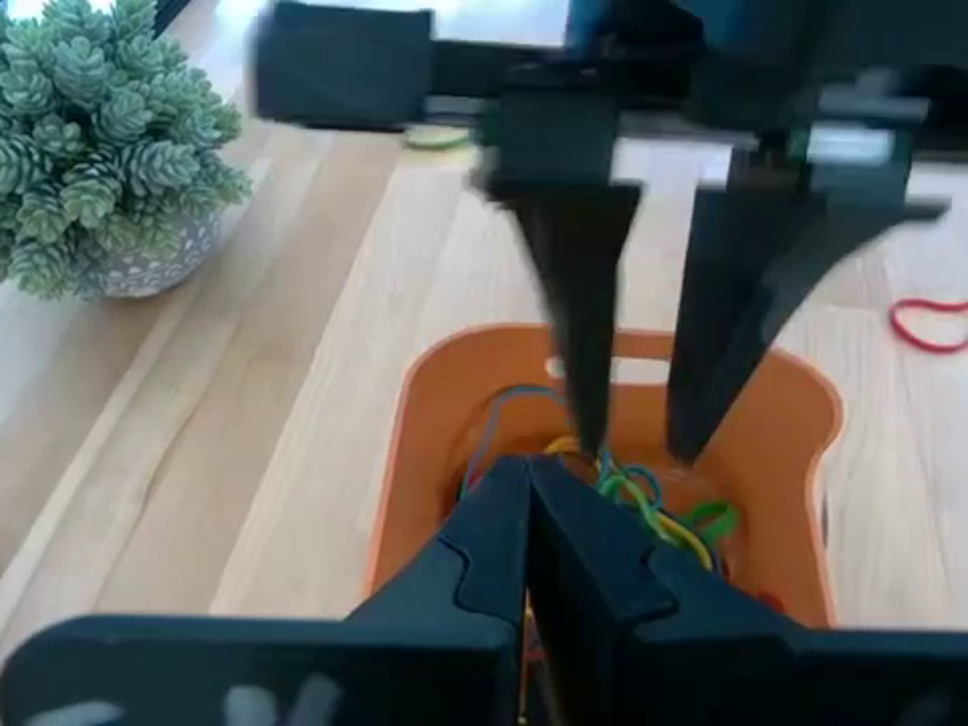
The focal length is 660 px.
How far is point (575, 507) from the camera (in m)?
0.084
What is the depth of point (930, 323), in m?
0.319
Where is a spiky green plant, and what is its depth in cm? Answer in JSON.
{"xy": [65, 128], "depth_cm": 26.4}
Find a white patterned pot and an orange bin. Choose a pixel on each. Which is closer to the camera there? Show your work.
White patterned pot: at (142, 275), depth: about 33.2 cm
Orange bin: at (755, 466), depth: about 24.8 cm
Compare the depths: 24.8 < 33.2
Answer: orange bin
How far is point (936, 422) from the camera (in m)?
0.288
